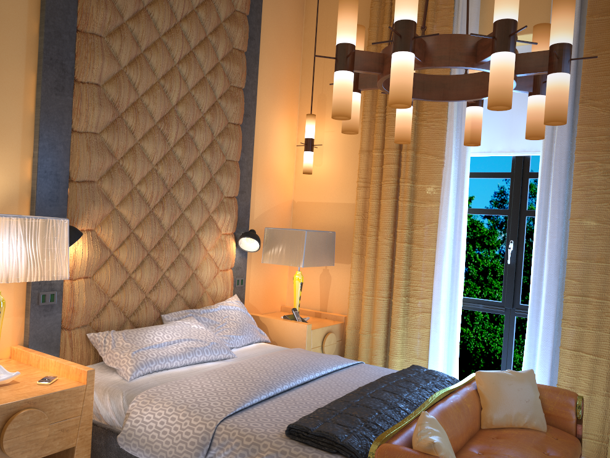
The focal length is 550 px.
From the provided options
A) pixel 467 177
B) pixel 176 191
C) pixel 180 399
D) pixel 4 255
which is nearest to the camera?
pixel 4 255

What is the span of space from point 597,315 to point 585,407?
0.64 metres

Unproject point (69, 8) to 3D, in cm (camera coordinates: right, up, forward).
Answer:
(-136, 127, 317)

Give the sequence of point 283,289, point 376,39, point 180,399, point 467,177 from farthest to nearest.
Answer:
1. point 283,289
2. point 376,39
3. point 467,177
4. point 180,399

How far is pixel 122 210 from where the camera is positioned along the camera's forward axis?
138 inches

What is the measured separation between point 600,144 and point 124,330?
336 centimetres

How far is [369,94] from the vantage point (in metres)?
4.63

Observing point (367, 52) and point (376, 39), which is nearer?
point (367, 52)

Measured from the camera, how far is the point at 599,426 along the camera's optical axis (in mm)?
3659

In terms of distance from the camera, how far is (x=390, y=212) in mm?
4464

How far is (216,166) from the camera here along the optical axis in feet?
13.8

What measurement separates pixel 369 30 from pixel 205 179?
1.91 meters

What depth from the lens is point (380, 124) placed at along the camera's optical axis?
14.9 ft

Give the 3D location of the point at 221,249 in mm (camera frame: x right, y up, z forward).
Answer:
(-656, -158, 4302)

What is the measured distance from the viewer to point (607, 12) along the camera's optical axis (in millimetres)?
3708

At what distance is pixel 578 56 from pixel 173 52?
9.31 ft

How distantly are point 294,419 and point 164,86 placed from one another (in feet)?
7.87

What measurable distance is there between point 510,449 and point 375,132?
2.68 metres

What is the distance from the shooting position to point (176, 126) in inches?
151

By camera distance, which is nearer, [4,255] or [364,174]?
[4,255]

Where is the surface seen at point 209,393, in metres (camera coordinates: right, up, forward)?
(-0.49, -0.85, 2.80)

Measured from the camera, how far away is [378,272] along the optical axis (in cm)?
450

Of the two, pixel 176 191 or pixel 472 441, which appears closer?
pixel 472 441
